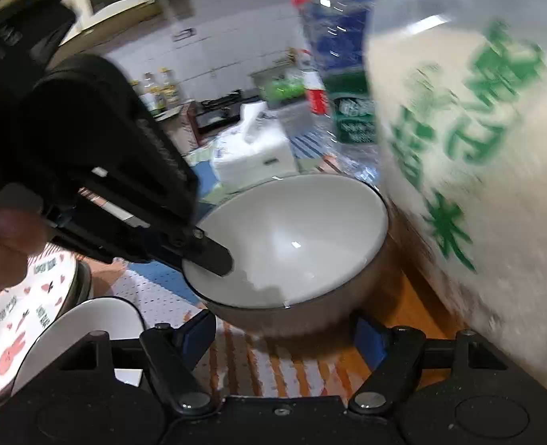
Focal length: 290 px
Of the surface at (289, 26) and the surface at (459, 143), the one with the larger depth is the surface at (289, 26).
The surface at (221, 120) is at a depth of 1.285 metres.
Depth-wise, of the surface at (374, 148) and the surface at (408, 244), the nearer is the surface at (408, 244).
Of the surface at (138, 273) and the surface at (80, 104), the one with the larger depth is the surface at (138, 273).
Measured in 3D, the distance from the surface at (80, 104) to the surface at (374, 148) is 0.198 metres.
As the crow flies, the surface at (221, 120) to the surface at (459, 143) is 1.319 metres.
The real-world distance between the surface at (289, 26) and the surface at (408, 244) is approximately 1.711 metres.
